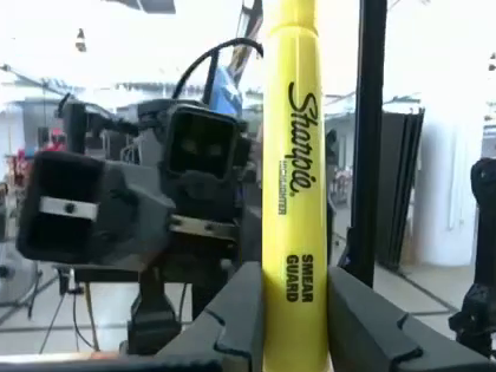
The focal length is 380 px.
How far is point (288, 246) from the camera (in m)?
0.10
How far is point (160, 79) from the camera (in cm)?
416.9
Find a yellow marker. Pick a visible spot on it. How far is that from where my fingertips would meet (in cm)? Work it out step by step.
Where the fingertips would meet: at (299, 283), depth ~ 11.0 cm
Yellow marker: at (293, 260), depth ~ 9.8 cm
Forward = object depth - fingertip depth = 9.8 - 11.0 = -1.2 cm
Right of the fingertips ~ -0.3 cm
Down from the fingertips ~ -0.8 cm
Straight-line distance = sqrt(forward**2 + right**2 + down**2) = sqrt((-1.2)**2 + (-0.3)**2 + (-0.8)**2) = 1.5 cm
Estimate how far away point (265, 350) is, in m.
0.10
